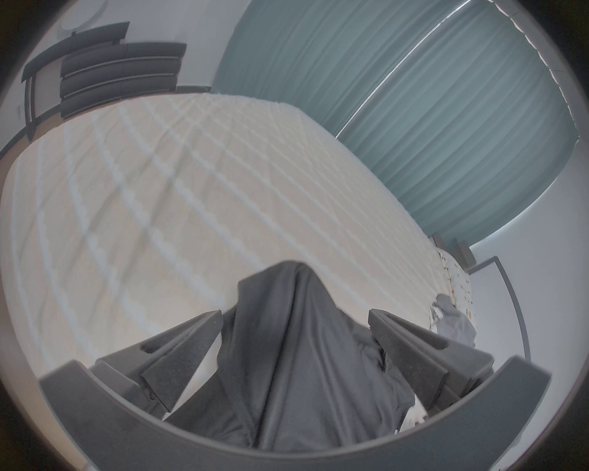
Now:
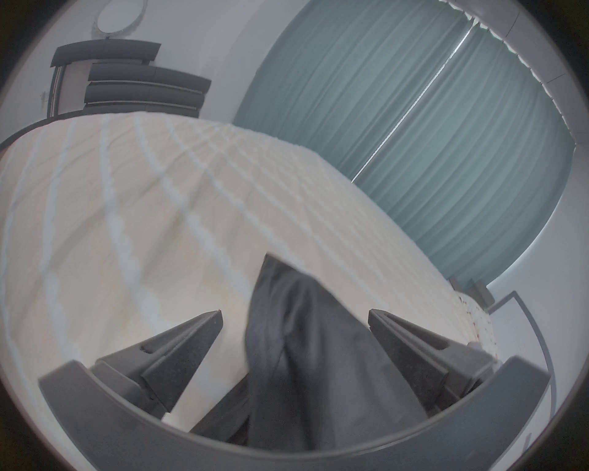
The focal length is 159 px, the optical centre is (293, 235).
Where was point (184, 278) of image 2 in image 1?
[176, 220]
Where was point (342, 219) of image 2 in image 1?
[307, 173]
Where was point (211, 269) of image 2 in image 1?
[192, 213]
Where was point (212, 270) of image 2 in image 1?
[193, 213]
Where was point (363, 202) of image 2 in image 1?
[342, 156]
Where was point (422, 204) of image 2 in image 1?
[408, 160]
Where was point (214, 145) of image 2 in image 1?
[191, 119]
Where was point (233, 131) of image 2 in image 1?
[208, 99]
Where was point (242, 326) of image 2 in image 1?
[212, 244]
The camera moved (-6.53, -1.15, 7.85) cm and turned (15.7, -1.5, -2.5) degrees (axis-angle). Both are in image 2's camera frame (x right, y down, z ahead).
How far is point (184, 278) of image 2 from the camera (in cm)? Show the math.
Match in image 1: (176, 220)
Lens distortion: too large to triangulate
Depth ≈ 11.2 cm
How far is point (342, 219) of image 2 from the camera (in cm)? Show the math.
Match in image 1: (307, 173)
Lens distortion: small
With the camera's turn undone = (307, 173) rotated by (-15.7, 1.5, 2.5) degrees = (312, 220)
Disparity in x = 312 - 342 = -30 px
Pixels from centre = 312 - 293 = 19 px
Depth = (focal length × move right - pixels from centre × move ahead) / disparity = (159 × (-6.53) - 19 × 7.85) / (-30) = (-1038.27 - 149.15) / (-30) = -1187.42 / (-30) = 39.6 cm
